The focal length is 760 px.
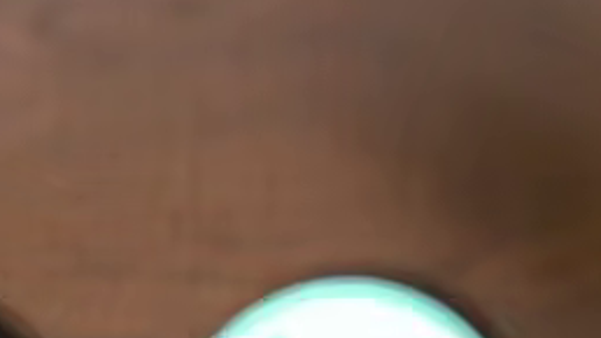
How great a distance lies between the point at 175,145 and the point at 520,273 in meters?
0.240

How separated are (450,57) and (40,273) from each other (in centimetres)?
30.4

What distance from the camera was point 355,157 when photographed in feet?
1.625

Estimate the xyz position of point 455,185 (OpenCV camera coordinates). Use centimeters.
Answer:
(9.9, 1.0, 47.5)

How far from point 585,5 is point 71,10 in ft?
1.271

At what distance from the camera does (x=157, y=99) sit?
54.1 cm

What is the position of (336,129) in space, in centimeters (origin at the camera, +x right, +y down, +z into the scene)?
(2.5, -2.7, 50.7)

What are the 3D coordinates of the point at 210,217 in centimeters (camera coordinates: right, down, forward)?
(-5.6, 3.0, 49.1)

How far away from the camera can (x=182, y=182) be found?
1.661 ft

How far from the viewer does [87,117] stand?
0.542m

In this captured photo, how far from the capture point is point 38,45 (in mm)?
578

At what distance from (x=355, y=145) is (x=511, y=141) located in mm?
102

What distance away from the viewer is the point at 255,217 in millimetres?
486

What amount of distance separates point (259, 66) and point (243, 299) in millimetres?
171

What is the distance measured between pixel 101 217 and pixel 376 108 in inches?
7.60

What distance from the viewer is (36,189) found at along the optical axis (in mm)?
520

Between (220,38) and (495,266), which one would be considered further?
(220,38)

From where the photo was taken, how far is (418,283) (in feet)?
1.474

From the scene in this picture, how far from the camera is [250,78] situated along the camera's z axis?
0.537m
